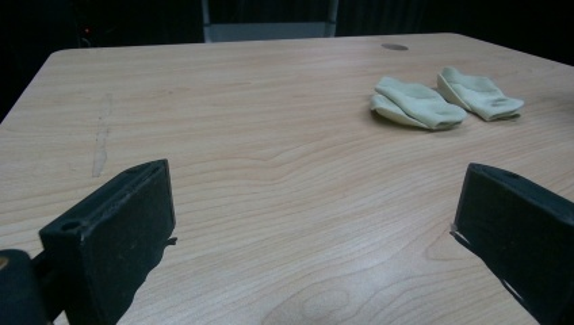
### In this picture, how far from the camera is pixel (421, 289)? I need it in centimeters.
15 centimeters from the camera.

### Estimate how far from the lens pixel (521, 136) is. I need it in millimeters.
Roughly 289 millimeters.

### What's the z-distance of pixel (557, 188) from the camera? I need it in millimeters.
I'd estimate 221 millimeters.

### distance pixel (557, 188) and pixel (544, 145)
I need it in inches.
About 3 inches apart.

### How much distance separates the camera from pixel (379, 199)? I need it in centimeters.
Its depth is about 20 centimeters.

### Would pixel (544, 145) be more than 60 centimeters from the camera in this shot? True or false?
False.

